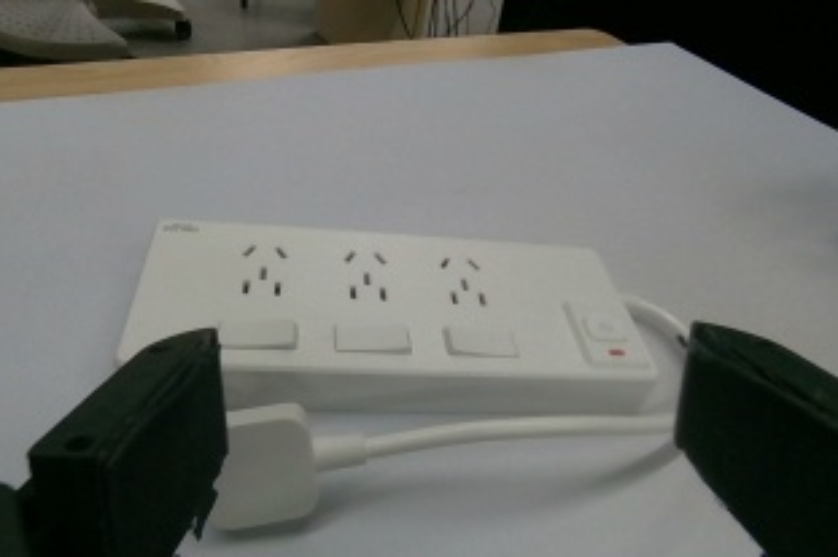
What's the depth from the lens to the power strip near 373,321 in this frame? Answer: 9.3 inches
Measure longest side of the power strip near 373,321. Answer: 8.2 inches
